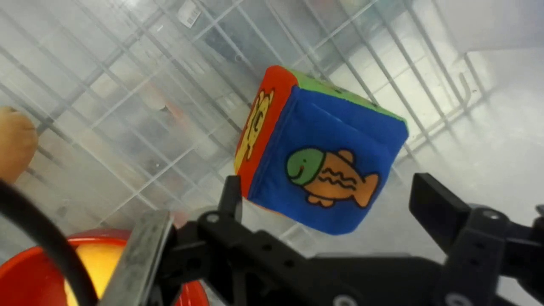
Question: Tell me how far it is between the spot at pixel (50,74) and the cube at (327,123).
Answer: Just about 19.5 cm.

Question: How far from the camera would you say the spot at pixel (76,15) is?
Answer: Depth: 20.6 cm.

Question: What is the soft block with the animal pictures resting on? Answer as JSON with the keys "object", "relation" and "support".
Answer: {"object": "soft block", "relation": "on", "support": "white wire rack"}

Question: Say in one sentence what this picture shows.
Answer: A black gripper is reaching toward a colourful fabric block with a fish on its blue side, which sits on a white wire rack.

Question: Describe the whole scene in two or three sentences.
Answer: A soft toy block with blue, red and green sides lies on a white wire rack, with a fish pictured on the blue side and a yellow figure on the red one. The black jaws of a gripper come in from the bottom of the view. A red container with something yellow in it is at the lower left, and a rounded tan object is partly visible at the left edge.

